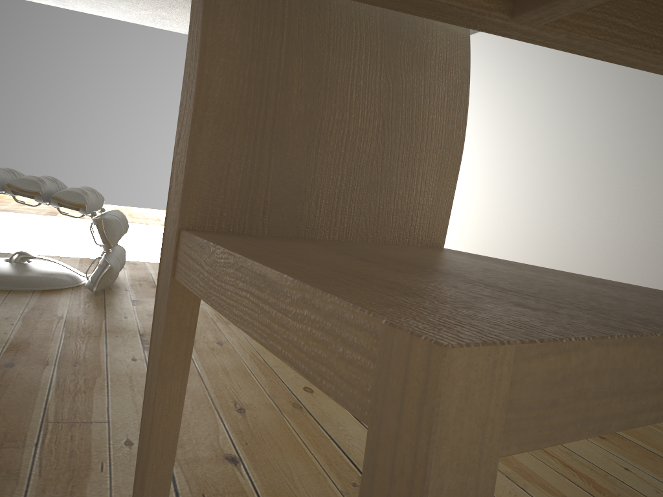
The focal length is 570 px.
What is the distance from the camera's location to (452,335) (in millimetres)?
228

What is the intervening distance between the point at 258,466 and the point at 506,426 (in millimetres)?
863

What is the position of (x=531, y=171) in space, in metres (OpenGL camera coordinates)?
(1.85, 0.55, -5.30)

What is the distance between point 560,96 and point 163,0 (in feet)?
14.5

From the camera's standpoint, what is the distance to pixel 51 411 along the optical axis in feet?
3.70

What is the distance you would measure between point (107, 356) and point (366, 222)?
109cm

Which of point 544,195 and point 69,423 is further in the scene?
point 544,195

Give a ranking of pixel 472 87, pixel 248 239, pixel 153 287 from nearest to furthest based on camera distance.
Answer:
pixel 248 239 → pixel 153 287 → pixel 472 87

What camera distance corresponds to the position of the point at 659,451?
1304 millimetres

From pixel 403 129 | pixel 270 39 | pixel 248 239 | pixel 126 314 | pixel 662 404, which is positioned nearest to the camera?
pixel 662 404

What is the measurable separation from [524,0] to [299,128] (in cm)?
27

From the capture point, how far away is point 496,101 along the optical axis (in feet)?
19.3

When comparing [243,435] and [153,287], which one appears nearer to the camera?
[243,435]

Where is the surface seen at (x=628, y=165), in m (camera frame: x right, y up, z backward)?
(2.24, 0.49, -4.33)

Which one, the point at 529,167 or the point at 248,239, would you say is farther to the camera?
the point at 529,167

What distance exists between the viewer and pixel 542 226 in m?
5.11

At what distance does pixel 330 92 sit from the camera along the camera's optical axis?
614 millimetres

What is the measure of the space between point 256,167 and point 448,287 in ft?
0.91

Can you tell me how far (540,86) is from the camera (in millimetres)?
5288

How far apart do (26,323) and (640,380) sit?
179cm

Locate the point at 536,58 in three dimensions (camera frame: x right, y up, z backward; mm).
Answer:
(1921, 1620, -5380)

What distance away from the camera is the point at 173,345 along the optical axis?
58 cm

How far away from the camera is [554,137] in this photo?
16.6ft
